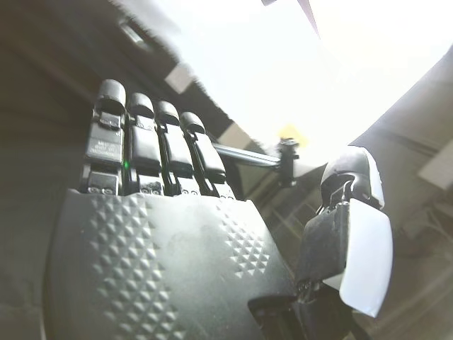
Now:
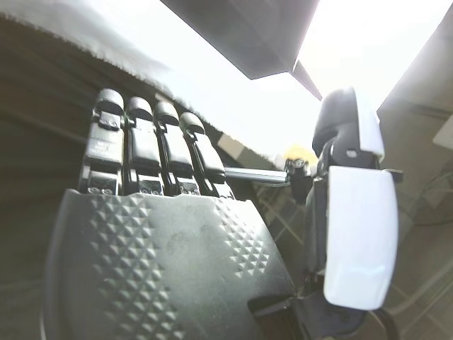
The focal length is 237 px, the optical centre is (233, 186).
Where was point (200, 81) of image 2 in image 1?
[207, 52]
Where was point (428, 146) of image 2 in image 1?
[412, 178]
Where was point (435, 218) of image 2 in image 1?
[411, 249]
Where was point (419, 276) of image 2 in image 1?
[389, 304]
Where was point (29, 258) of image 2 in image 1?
out of view
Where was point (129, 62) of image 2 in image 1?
[142, 18]
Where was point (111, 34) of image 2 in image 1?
out of view
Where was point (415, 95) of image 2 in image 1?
[405, 129]
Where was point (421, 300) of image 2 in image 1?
[388, 328]
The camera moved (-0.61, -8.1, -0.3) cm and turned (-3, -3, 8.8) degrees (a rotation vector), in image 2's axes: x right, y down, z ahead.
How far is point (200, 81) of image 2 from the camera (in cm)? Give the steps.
Match in image 1: (207, 52)
Lens distortion: small
With the camera's turn undone = (207, 52) rotated by (3, 3, -8.8) degrees = (197, 41)
Parallax in y = 41 - 81 = -40 px
Pixels from centre = 41 - 186 = -145 px
Depth = (focal length · move down - pixels from centre · move ahead) / parallax = (237 · (-8.1) - (-145) · (-0.3)) / (-40) = (-1919.7 - 43.5) / (-40) = -1963.2 / (-40) = 49.1 cm
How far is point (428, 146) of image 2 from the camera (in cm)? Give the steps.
Match in image 1: (412, 178)
Lens distortion: too large to triangulate
Depth ≈ 199.9 cm
